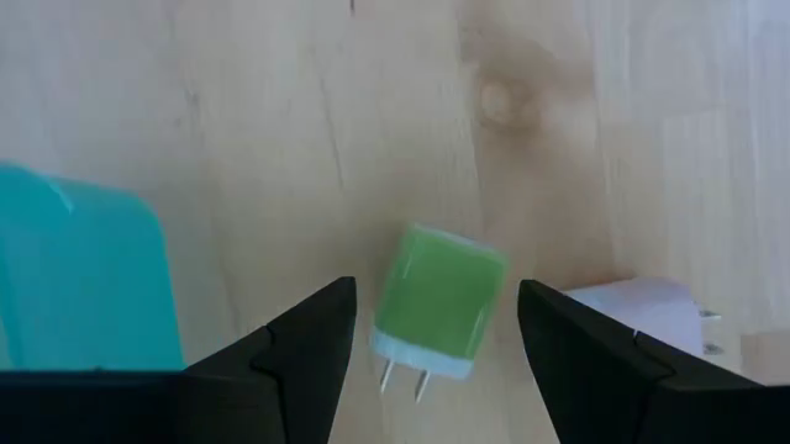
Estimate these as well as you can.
does the gripper need to shift right to line up with the white block at (642, 307)

Yes

Which gripper-frame move puts the fingers right at the green plug block at (440, 300)? Roughly is fine. Answer in a sentence.

To bring the fingertips to the green plug block at (440, 300), the gripper must move 0 cm right, 1 cm down and 1 cm forward.

Identify whether the end effector should move up or down in the wrist image to point at the white block at (642, 307). Answer in a sentence.

Per the wrist feed, pointing the jaws at the white block at (642, 307) needs a move down.

After a 3 cm push forward along its pointing axis, is the end effector still shy of the white block at (642, 307)?

No

